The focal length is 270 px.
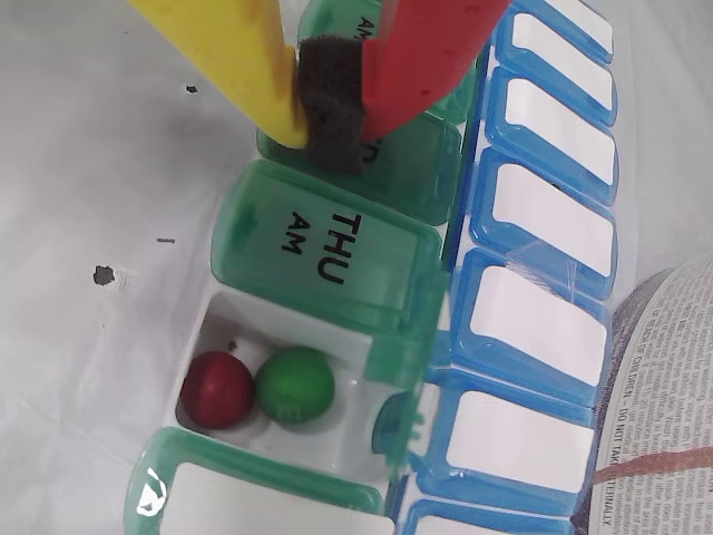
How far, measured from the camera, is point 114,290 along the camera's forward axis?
0.417 feet

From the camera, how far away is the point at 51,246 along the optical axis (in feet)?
0.408

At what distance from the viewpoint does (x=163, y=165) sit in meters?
0.138

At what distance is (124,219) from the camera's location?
13.2 cm

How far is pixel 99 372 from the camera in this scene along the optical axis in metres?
0.121

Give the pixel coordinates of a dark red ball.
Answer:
(218, 390)

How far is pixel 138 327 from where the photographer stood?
12.7cm

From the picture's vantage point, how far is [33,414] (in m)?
0.114

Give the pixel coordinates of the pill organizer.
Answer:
[334,251]

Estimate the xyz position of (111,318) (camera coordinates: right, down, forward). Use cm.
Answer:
(-10.8, 2.3, 12.5)

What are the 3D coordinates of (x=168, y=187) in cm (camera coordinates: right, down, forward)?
(-9.0, -4.0, 13.8)

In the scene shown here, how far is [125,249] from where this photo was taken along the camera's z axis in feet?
0.427

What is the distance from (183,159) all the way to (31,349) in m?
0.108

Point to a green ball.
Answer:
(294,386)
